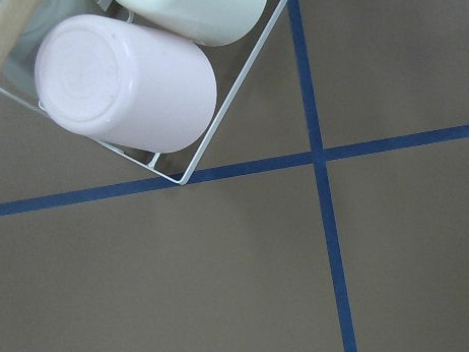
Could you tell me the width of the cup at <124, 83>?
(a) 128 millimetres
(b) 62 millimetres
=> (b)
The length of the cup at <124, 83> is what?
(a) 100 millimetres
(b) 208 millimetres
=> (a)
